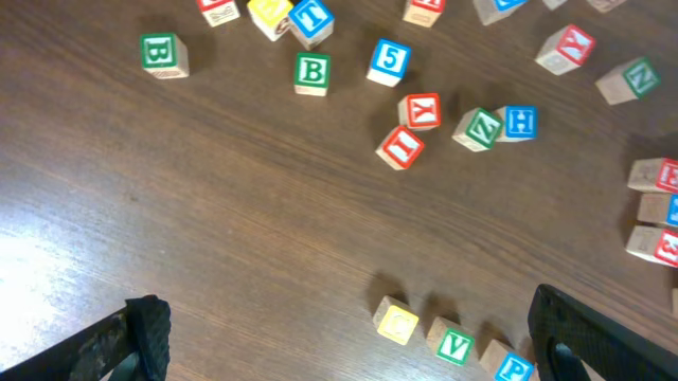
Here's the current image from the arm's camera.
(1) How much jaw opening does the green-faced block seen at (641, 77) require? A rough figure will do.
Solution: I'd estimate 1 inch.
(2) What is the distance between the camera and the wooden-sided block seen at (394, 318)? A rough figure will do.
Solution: 13 inches.
